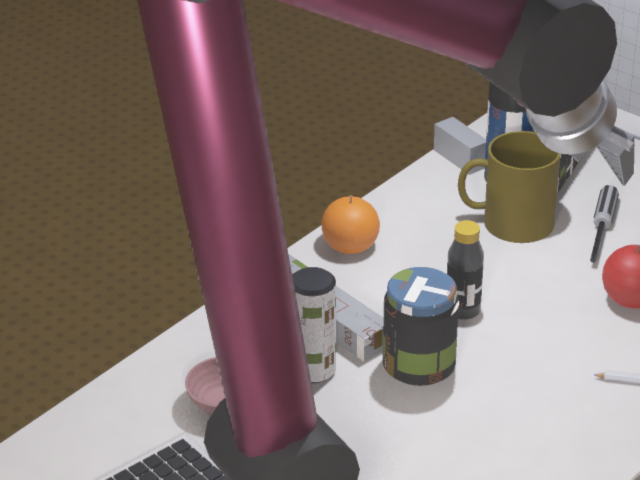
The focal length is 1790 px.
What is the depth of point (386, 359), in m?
2.065
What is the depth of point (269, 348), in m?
1.616
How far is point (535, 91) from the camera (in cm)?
155.4
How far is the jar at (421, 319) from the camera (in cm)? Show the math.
Real size: about 13.5 cm
Edge pixels: (421, 267), (421, 385)
Size in the image = 385 - 267 = 118 px
Distance = focal length * real size / size in the image = 1790 * 13.5 / 118 = 204.8 cm
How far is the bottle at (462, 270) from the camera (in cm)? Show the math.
Real size: about 4.2 cm
Edge pixels: (447, 270), (482, 270)
Size in the image = 482 - 447 = 35 px
Distance = focal length * real size / size in the image = 1790 * 4.2 / 35 = 214.8 cm
